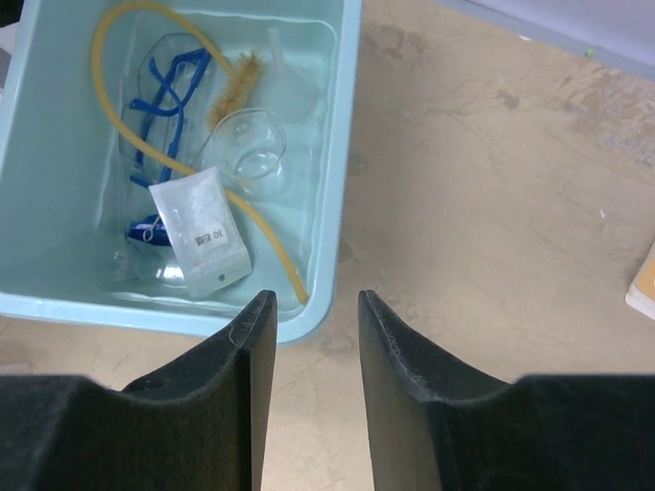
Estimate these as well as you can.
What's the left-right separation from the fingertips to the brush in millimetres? 68 mm to the left
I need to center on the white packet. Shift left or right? left
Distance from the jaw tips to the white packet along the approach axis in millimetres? roughly 176 mm
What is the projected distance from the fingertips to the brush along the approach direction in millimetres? roughly 298 mm
